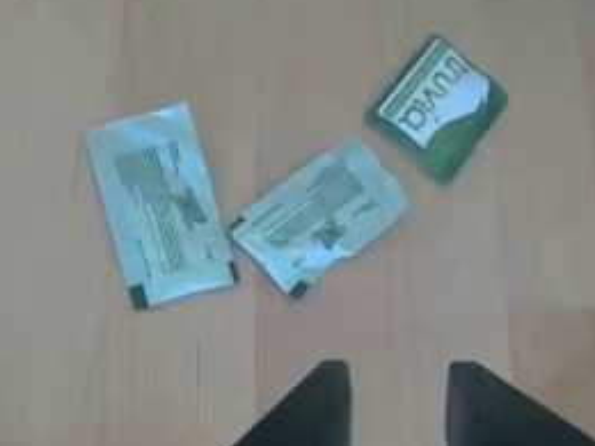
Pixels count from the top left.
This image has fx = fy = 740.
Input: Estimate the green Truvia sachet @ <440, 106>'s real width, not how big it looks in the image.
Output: Maybe 3.8 centimetres.
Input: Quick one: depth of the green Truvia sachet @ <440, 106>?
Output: 28.0 centimetres, roughly.
